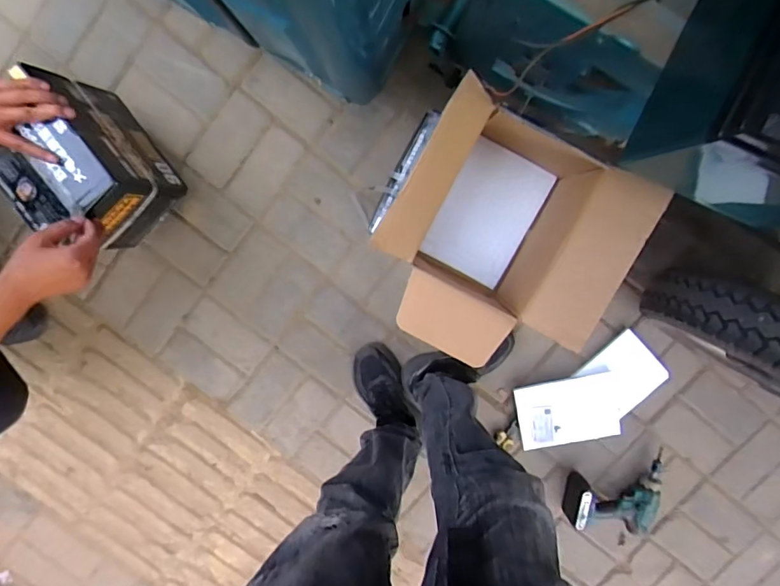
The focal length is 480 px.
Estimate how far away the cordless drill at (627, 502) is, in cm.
109.5
